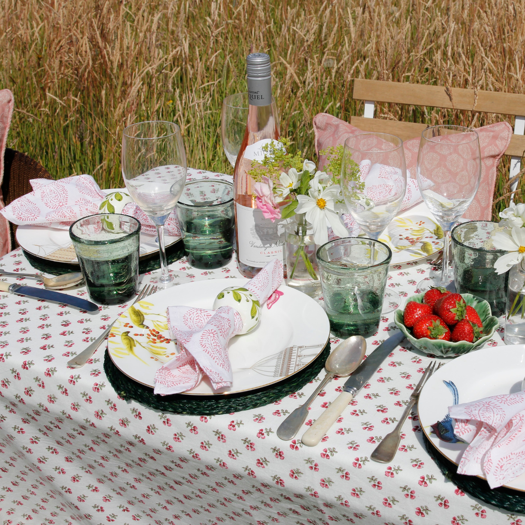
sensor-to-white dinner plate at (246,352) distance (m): 1.01
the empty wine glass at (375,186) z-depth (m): 1.04
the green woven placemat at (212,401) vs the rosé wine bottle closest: green woven placemat
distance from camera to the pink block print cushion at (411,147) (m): 1.56
